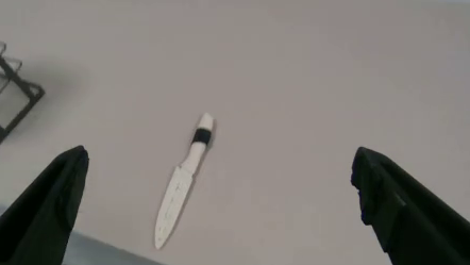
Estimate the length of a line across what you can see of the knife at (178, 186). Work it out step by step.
Real size ≈ 18.9 cm
Endpoints: (155, 246), (208, 114)
Apparent size = √((208 - 155)² + (246 - 114)²) = 142 px
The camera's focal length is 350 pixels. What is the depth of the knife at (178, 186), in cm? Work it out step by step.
Distance = focal length × real size / apparent size = 350 × 18.9 / 142 = 46.6 cm
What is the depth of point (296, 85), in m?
0.490
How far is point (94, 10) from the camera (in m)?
0.625
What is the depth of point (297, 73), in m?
0.499
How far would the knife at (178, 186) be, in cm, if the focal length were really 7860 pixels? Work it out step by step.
Distance = focal length × real size / apparent size = 7860 × 18.9 / 142 = 1046.2 cm
